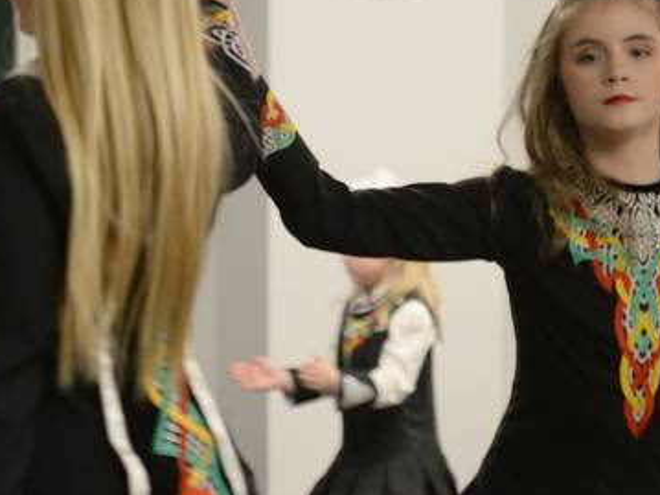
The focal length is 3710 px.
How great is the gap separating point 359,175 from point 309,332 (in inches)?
19.2

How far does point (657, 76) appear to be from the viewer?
16.8 ft

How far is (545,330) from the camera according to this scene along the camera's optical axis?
500cm

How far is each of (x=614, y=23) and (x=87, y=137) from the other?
59.7 inches

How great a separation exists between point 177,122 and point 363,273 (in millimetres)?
5669

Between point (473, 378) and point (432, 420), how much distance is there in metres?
1.11

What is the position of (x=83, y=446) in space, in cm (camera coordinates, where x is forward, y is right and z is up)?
(383, -25, -21)

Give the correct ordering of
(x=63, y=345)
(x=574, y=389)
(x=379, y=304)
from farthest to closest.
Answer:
(x=379, y=304)
(x=574, y=389)
(x=63, y=345)

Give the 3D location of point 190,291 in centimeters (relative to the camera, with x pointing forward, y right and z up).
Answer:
(391, -15, -5)

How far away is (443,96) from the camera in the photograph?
35.4 ft

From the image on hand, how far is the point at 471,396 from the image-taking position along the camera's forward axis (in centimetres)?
1086

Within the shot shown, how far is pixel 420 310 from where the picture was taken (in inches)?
370

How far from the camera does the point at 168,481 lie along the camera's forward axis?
12.7 feet

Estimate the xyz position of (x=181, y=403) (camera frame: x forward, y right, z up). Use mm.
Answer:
(3961, -159, -167)

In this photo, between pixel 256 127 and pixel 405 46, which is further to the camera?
pixel 405 46

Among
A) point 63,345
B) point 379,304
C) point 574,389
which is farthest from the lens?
point 379,304

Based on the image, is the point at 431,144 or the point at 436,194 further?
the point at 431,144

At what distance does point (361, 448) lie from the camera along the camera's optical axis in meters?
9.55

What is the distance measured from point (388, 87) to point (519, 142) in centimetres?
109

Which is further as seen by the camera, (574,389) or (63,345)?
(574,389)

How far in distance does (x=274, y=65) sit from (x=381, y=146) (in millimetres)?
409

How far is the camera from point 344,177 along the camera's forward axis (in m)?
10.8

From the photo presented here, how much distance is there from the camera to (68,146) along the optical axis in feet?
12.4
